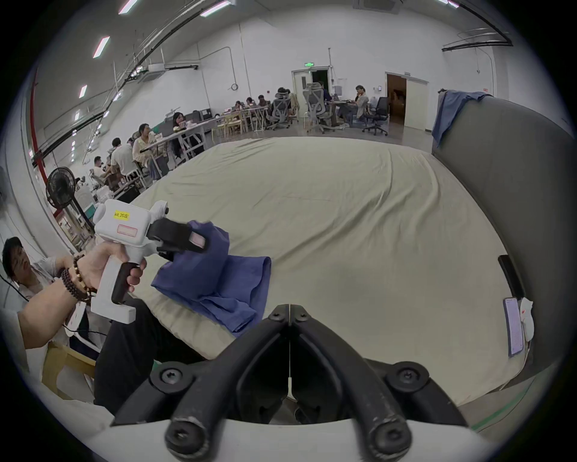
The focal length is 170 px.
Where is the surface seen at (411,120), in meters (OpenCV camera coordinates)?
(4.637, -4.185, 4.435)

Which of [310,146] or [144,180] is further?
[144,180]

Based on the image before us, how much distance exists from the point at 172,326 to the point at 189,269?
0.152 m

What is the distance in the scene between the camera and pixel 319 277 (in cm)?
34.0

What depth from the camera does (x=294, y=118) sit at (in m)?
5.005

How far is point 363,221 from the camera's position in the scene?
44.7cm

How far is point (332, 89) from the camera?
475.0cm

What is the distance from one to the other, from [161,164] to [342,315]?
9.920ft

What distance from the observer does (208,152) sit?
4.334ft

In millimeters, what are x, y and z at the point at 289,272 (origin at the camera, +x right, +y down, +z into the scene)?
(2, 88, 360)

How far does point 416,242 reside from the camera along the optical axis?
365 millimetres

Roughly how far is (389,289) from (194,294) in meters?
0.401

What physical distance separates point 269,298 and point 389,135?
4.879 metres

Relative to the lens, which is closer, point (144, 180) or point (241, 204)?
point (241, 204)

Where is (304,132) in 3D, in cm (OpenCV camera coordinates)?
(40.3, -241.2, 374.8)

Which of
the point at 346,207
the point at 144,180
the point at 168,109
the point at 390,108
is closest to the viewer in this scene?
the point at 346,207

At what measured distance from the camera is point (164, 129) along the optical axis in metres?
1.777

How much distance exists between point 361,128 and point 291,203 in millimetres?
4659

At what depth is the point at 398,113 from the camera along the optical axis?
15.300 feet

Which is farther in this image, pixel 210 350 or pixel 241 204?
pixel 241 204

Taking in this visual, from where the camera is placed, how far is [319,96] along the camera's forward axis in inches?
111.26

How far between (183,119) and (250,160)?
8.672 ft

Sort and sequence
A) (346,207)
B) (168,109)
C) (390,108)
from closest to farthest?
(346,207) → (390,108) → (168,109)
